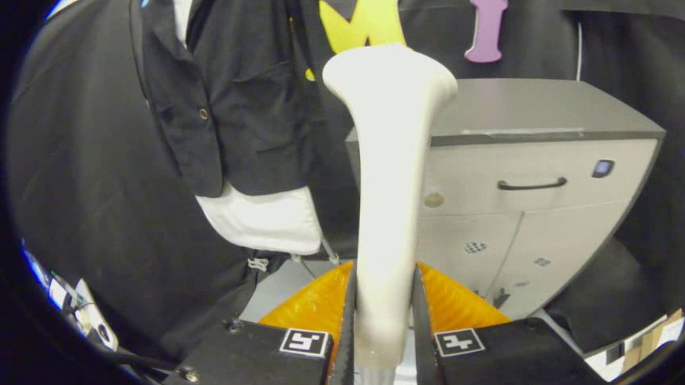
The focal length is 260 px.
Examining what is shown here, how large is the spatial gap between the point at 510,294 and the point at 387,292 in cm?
68.5

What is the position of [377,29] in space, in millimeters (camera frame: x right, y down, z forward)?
(82, -561, 618)

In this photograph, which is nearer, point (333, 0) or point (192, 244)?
point (333, 0)

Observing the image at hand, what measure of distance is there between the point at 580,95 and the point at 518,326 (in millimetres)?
523

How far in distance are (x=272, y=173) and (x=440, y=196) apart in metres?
0.28

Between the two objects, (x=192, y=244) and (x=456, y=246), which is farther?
(x=192, y=244)

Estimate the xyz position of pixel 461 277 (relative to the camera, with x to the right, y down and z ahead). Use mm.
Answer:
(255, 229, 504)

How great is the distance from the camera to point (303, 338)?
7.2 centimetres

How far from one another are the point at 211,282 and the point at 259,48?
1.47 m

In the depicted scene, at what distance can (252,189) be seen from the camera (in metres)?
0.46

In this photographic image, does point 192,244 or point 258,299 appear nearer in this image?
point 192,244

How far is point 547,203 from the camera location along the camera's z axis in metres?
0.31

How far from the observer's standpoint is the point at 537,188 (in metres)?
0.28

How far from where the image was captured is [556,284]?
50.6cm

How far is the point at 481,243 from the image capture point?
16.01 inches

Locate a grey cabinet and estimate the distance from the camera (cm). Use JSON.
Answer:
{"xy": [549, 191], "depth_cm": 29.0}

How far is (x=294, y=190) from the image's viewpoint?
452 millimetres

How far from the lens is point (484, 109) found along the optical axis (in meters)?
0.31
